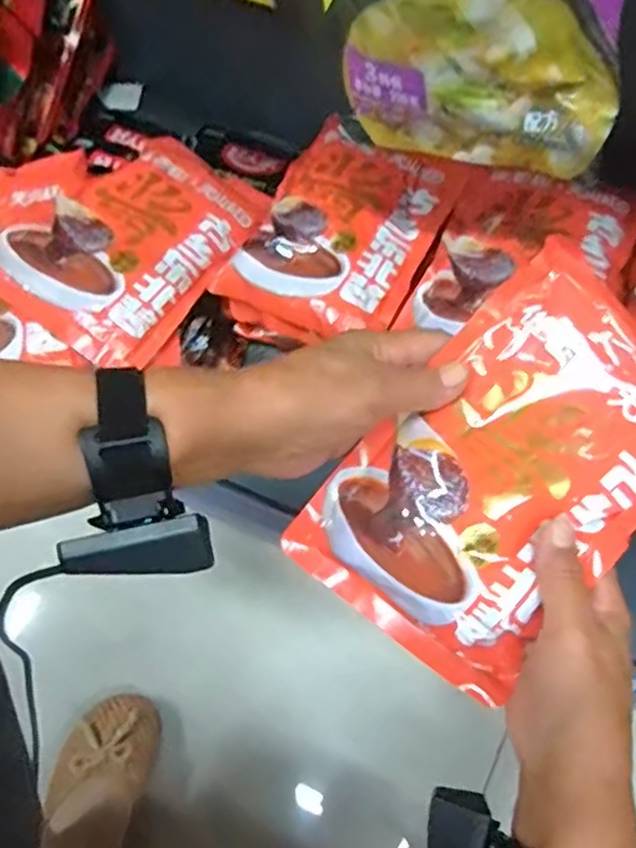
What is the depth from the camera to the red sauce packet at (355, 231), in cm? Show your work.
Opposite edges: (382, 149), (280, 345)
Actual size parallel to the image plane ≈ 19.5 cm
Size in the image = √((382 - 280)² + (345 - 149)²) = 221 px
Focal length ≈ 650 px
Depth = focal length × actual size / size in the image = 650 × 19.5 / 221 = 57.4 cm
